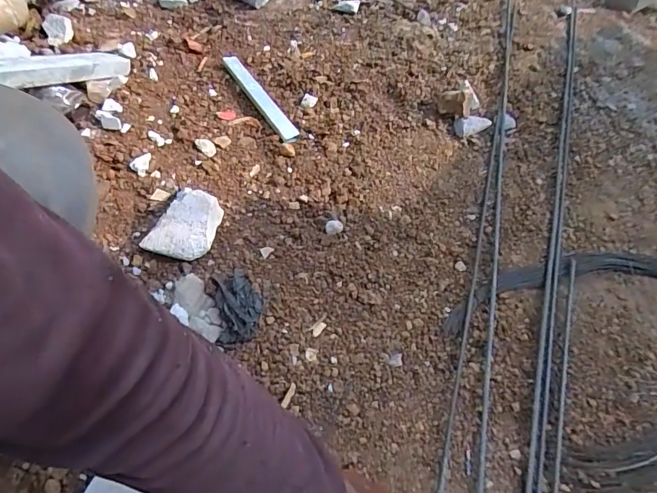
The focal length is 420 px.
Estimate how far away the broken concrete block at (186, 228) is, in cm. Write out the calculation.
Edges: (213, 195), (166, 256)
Actual span ~ 11.9 cm
Span in pixels = sqrt((213 - 166)**2 + (256 - 195)**2) = 77 px
Distance from the camera = focal length * actual span / span in pixels = 420 * 11.9 / 77 = 64.9 cm
